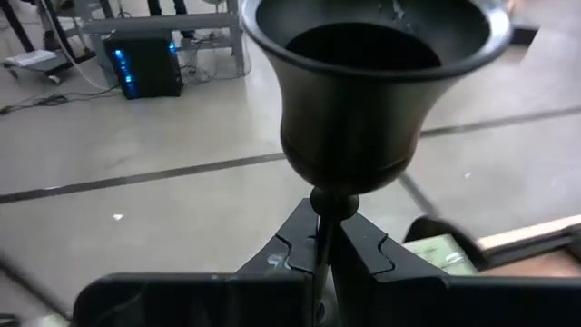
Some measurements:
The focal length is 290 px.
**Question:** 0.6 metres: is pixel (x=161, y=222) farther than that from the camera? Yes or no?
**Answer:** Yes

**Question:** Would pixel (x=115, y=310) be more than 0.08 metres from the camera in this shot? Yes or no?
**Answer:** No

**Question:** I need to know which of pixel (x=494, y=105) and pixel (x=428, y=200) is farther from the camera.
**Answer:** pixel (x=494, y=105)

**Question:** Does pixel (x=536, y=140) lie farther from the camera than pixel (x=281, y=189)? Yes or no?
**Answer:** Yes

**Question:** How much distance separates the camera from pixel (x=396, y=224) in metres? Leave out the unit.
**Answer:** 1.52

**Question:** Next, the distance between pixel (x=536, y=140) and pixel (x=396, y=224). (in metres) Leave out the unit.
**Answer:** 1.42

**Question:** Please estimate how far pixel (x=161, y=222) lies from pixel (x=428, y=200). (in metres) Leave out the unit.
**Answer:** 1.46

